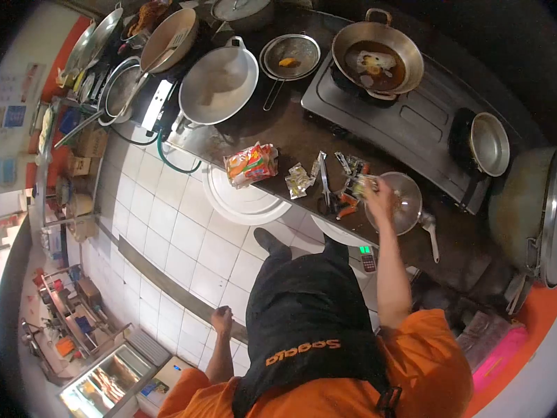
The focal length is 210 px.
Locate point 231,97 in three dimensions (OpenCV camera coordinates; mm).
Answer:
(-182, -419, 712)

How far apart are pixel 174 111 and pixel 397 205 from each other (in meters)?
0.956

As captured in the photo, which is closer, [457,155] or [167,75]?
[457,155]

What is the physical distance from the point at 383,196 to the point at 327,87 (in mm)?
348

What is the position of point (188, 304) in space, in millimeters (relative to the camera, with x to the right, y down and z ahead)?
(-843, 878, 1711)

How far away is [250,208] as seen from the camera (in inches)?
38.22

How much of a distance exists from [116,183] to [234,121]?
186.5 centimetres

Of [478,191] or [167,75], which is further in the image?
[167,75]

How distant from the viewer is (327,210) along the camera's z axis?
699mm

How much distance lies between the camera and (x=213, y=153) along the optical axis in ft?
2.478

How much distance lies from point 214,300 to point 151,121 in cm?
143.6

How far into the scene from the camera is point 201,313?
1.677 metres

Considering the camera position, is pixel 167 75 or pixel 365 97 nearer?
pixel 365 97

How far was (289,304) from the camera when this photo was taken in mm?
488

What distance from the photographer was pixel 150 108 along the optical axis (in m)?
0.737

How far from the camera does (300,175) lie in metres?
0.693

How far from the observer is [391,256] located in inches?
17.28

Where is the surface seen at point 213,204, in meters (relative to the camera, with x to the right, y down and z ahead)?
(-0.321, -0.021, 1.027)

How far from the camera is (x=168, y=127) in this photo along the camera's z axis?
2.628 feet

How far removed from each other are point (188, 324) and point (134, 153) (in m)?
1.723

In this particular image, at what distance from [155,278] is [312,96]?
206.0 cm
